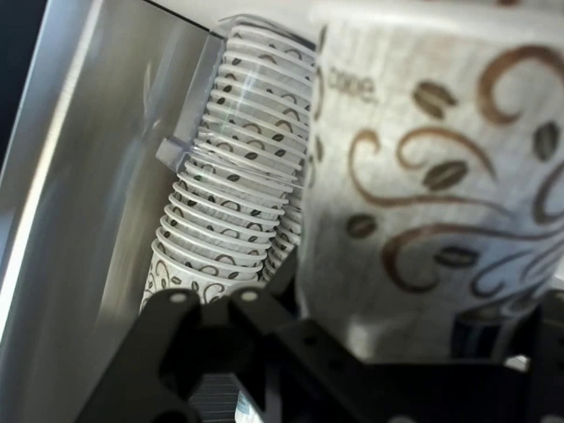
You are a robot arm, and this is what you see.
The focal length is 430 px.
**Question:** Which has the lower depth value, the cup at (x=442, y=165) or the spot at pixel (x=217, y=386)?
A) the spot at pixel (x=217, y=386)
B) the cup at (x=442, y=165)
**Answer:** B) the cup at (x=442, y=165)

